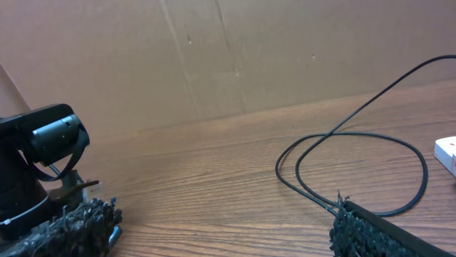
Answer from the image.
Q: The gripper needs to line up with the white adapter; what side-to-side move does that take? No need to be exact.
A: Right: 0.28m.
